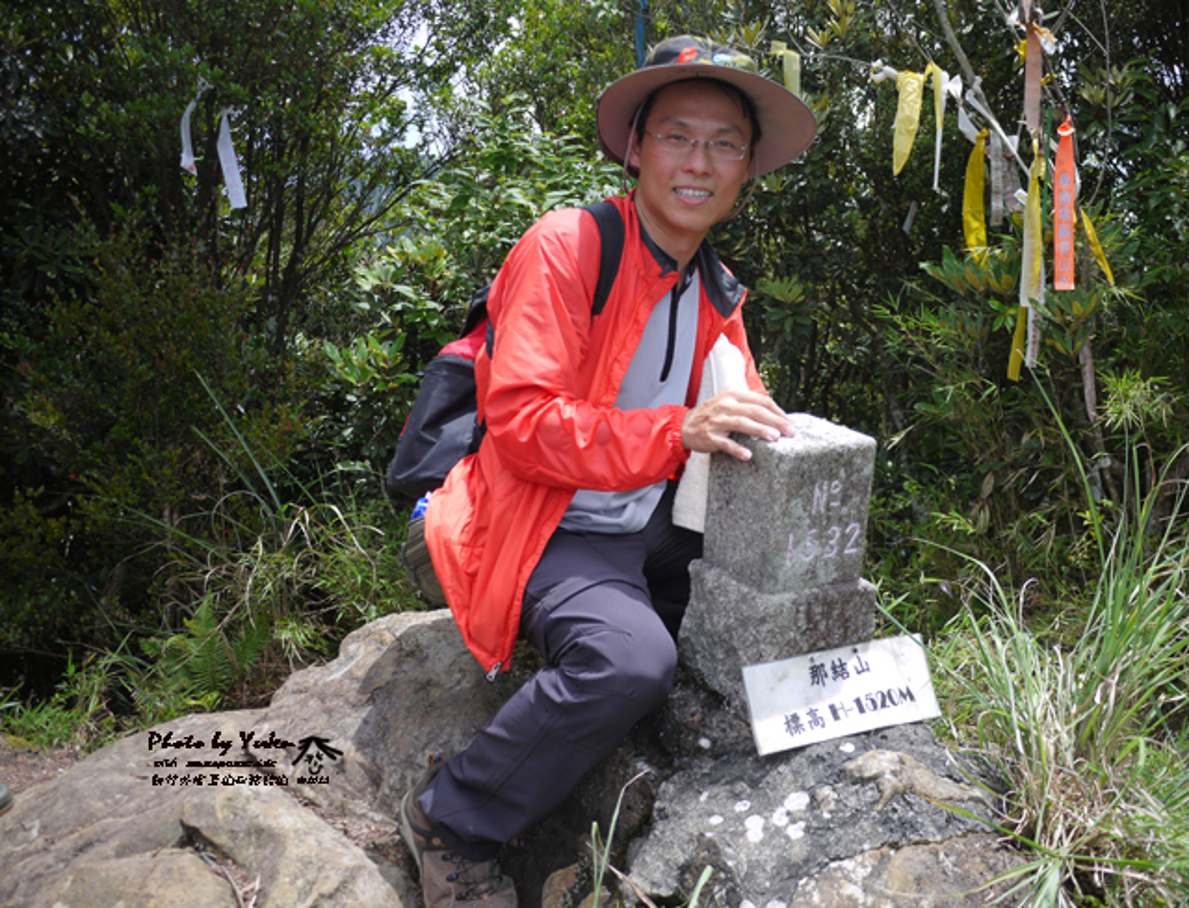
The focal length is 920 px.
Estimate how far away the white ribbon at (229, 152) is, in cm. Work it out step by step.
Edges: (224, 109), (237, 209)
Real size: about 39.8 cm
Size in pixels = sqrt((237 - 224)^2 + (209 - 109)^2) = 101 px
Depth = focal length * real size / size in pixels = 920 * 39.8 / 101 = 362.5 cm
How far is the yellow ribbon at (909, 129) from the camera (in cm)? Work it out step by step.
Edges: (901, 71), (898, 174)
Real size: about 31.8 cm
Size in pixels = sqrt((901 - 898)^2 + (174 - 71)^2) = 103 px
Depth = focal length * real size / size in pixels = 920 * 31.8 / 103 = 284.0 cm
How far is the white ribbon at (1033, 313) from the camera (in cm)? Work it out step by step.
Edges: (1042, 256), (1029, 368)
Real size: about 36.6 cm
Size in pixels = sqrt((1042 - 1029)^2 + (368 - 256)^2) = 113 px
Depth = focal length * real size / size in pixels = 920 * 36.6 / 113 = 298.0 cm
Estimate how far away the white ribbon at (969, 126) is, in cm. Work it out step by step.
Edges: (959, 105), (973, 142)
Real size: about 13.0 cm
Size in pixels = sqrt((973 - 959)^2 + (142 - 105)^2) = 40 px
Depth = focal length * real size / size in pixels = 920 * 13.0 / 40 = 299.0 cm
